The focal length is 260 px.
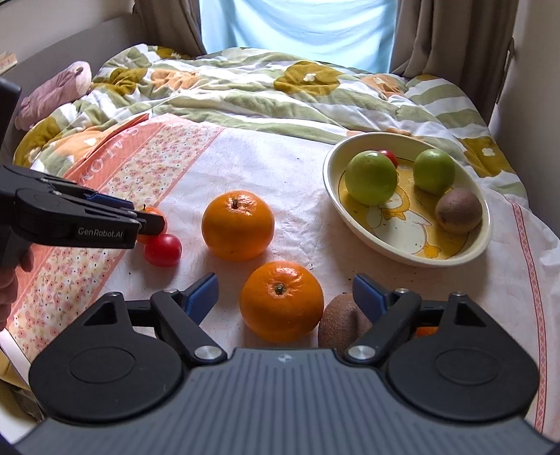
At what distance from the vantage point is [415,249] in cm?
22.5

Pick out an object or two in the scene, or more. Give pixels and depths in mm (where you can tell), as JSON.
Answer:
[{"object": "cream bowl", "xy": [484, 241], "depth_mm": 195}, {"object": "larger orange", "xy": [238, 225], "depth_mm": 195}, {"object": "small tomato", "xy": [390, 155]}, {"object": "kiwi", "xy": [459, 209], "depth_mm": 217}, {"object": "mandarin", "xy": [153, 211]}]

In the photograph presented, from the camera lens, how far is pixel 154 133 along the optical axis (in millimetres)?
369

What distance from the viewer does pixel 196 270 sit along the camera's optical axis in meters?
0.217

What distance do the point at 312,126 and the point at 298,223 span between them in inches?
19.71

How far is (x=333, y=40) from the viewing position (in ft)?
3.903

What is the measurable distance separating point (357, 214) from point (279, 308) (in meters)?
0.137

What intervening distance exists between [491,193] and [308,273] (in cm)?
31.4

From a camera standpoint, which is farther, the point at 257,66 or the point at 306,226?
the point at 257,66

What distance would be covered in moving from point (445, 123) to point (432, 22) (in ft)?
1.573

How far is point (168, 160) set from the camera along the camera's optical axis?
0.321m

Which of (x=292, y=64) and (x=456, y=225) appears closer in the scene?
(x=456, y=225)

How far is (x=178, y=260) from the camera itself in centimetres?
21.7

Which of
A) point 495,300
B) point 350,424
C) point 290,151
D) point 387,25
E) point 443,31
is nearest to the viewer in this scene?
point 350,424

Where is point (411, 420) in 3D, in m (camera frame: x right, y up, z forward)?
(0.024, -0.039, 0.033)

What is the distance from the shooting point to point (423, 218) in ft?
0.822

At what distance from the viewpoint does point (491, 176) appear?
0.569m

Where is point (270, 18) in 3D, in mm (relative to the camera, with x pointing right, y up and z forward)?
(-73, 1120, 1179)
